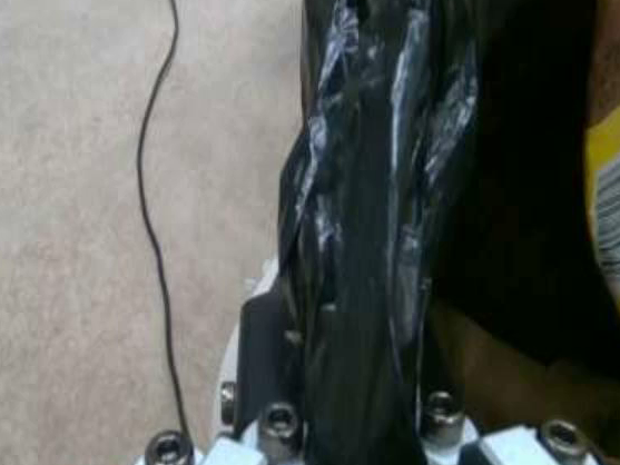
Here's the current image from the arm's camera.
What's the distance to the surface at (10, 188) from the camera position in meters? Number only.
0.712
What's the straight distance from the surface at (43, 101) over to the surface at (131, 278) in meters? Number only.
0.372
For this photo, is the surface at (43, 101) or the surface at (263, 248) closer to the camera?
surface at (263, 248)
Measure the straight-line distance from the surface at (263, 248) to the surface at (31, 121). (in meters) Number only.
0.437
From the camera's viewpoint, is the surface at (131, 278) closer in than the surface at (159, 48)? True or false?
True.
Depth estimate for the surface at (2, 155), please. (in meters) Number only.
0.758
